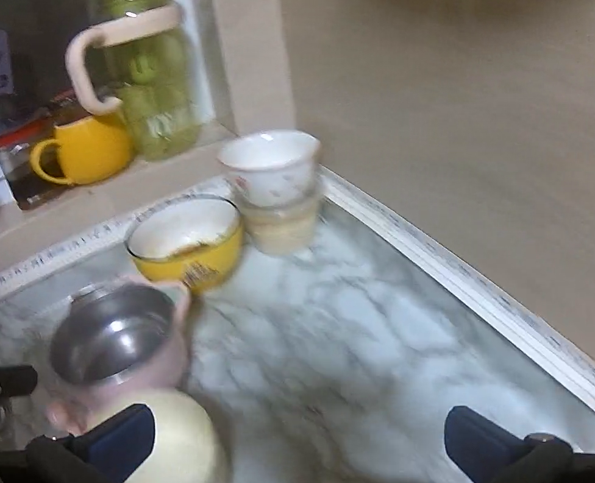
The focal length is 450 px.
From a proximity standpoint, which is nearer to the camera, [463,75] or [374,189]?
[463,75]

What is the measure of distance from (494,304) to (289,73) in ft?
1.20

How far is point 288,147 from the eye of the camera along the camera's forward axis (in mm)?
531

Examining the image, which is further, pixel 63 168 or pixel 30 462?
pixel 63 168

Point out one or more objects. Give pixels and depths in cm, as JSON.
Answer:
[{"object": "cream bowl", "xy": [177, 461], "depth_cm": 28.8}, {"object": "green jar", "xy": [146, 90], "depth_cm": 49.2}, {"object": "beige tiled wall", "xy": [494, 102], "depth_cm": 28.3}]

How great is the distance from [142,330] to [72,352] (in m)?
0.07

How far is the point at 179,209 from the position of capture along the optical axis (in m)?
0.54

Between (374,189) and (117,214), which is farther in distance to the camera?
(117,214)

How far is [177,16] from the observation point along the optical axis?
450mm

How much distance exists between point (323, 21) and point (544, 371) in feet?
1.26

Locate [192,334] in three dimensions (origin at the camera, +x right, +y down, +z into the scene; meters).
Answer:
(-0.108, 0.093, 0.448)

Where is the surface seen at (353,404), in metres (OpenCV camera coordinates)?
(0.047, 0.134, 0.356)

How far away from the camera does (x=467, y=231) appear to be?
0.36m

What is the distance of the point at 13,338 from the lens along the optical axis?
47.6 centimetres

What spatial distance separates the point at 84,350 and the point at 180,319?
109 millimetres

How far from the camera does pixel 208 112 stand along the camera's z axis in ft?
2.03

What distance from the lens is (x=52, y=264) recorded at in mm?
494

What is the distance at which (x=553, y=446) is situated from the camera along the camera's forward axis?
0.08 meters
